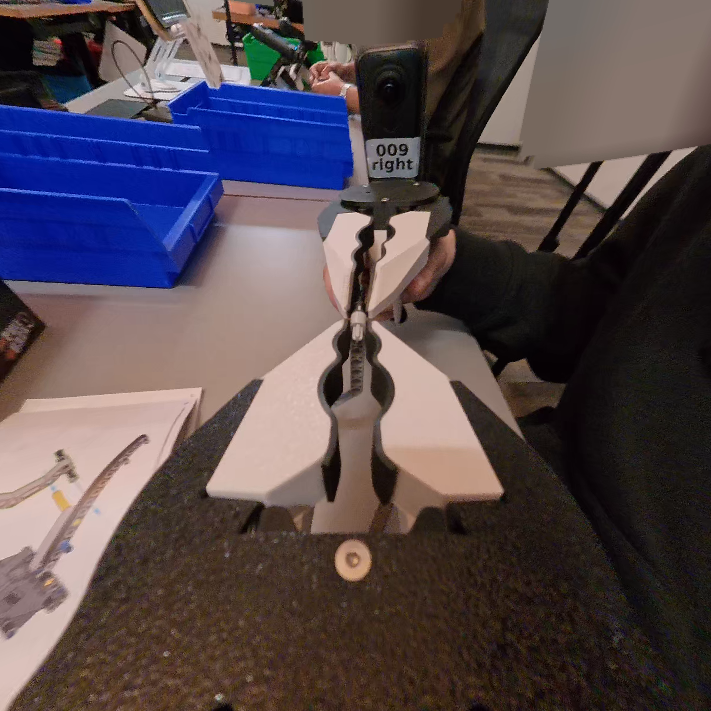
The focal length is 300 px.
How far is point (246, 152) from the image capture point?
1.661 feet

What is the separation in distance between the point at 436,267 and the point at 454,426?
0.183m

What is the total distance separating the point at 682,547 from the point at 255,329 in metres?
0.353

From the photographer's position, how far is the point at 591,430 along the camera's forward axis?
230 millimetres

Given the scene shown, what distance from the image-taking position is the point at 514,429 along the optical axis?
0.265 meters

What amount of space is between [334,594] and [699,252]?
0.959 ft

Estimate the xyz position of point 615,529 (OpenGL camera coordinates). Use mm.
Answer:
(172, -115, -198)

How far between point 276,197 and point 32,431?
453 mm

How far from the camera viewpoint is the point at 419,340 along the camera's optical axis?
0.324 m

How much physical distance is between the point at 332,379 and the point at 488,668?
0.075 m

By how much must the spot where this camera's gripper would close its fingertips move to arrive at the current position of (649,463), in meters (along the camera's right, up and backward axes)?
(0.190, -0.085, -0.041)

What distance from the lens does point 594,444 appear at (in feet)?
0.739

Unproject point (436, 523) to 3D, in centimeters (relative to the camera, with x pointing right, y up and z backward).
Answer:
(1.6, -3.3, -5.8)

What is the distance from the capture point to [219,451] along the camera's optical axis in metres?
0.073

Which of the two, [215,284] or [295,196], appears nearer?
[215,284]

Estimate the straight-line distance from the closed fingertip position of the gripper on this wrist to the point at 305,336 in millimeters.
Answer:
165

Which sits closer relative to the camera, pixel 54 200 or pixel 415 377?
pixel 415 377

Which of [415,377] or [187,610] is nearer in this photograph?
[187,610]

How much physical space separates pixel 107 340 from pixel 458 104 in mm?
1078

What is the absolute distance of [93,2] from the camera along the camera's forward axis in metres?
2.366

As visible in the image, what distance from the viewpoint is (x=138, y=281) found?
12.75 inches

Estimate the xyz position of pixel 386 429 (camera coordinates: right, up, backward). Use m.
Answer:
(0.008, -0.020, -0.079)

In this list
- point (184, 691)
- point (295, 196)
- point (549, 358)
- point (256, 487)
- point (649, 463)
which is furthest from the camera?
point (295, 196)

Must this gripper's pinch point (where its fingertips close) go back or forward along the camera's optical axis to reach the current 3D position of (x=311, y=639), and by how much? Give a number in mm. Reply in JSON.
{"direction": "back", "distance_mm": 111}

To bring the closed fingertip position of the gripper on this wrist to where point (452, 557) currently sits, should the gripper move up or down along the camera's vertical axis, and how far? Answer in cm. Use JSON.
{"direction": "down", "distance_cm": 4.8}

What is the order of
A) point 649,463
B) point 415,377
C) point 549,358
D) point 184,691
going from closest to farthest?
point 184,691
point 415,377
point 649,463
point 549,358

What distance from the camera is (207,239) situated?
15.90 inches
